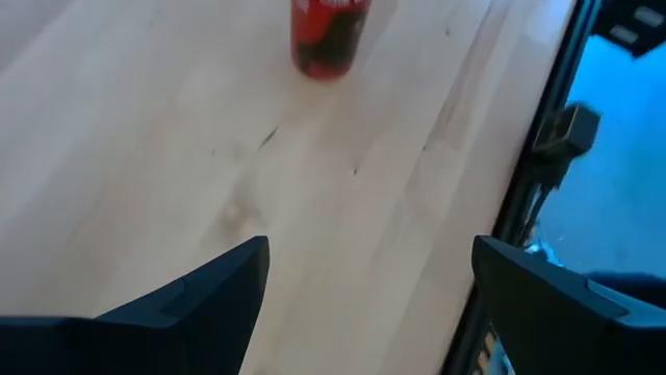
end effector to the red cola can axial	205 mm
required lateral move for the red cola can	left
